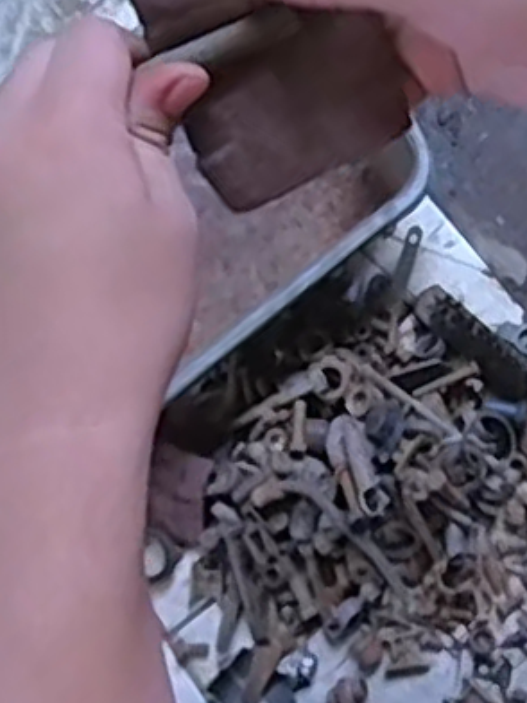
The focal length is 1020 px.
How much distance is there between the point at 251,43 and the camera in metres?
0.339

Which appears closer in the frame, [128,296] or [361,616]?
[128,296]

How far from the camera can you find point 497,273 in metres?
0.879

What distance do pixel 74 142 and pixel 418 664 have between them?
637 mm

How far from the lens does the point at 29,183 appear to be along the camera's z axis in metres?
0.312

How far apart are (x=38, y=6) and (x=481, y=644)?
26.81 inches

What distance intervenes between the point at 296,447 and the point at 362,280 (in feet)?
0.526

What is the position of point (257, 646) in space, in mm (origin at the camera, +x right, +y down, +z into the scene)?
(-3, 232, 848)

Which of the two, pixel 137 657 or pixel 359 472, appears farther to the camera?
pixel 359 472

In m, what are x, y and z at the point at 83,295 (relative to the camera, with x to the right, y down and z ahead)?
(-0.053, -0.017, 0.309)

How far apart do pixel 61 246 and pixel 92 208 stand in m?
0.014

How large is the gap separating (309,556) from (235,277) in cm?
24.2

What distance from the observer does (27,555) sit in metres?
0.312

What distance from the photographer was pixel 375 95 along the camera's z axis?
0.353m

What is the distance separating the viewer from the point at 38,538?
1.020ft

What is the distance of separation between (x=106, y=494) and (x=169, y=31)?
154mm

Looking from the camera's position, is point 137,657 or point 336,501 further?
point 336,501

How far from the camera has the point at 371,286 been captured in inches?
34.69

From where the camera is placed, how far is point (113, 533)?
0.313 metres

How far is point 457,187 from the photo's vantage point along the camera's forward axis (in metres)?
0.890

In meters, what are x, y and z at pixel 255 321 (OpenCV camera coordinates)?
(-0.005, -0.023, 0.784)
